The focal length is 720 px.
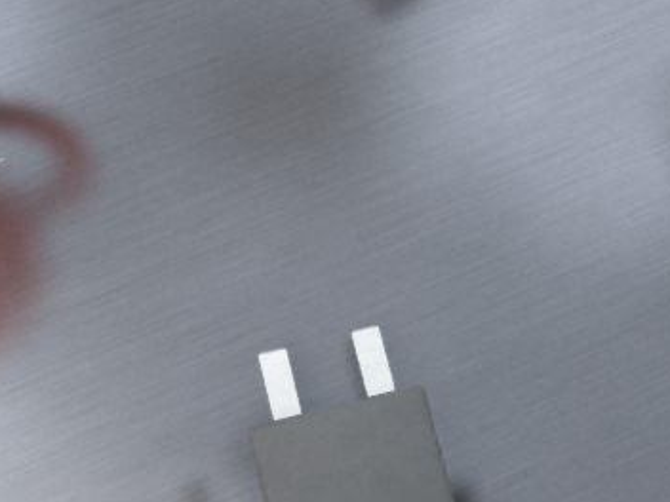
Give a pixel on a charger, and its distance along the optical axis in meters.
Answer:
[351,470], 0.152 meters

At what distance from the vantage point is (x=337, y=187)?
184 mm

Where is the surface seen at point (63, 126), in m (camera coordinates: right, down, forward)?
(-0.068, -0.031, 0.187)

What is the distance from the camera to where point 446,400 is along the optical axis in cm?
17.1

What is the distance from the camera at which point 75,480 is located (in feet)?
0.534

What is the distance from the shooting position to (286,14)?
19.7cm

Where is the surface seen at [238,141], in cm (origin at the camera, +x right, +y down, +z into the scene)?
(-2.4, -2.7, 18.7)

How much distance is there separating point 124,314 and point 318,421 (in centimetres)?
5.5

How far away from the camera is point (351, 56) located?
0.194 metres

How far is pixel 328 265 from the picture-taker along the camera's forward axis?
0.587 feet

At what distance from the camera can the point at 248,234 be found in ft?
0.592

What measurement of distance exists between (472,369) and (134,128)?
0.104 m

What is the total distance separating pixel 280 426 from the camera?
0.154m
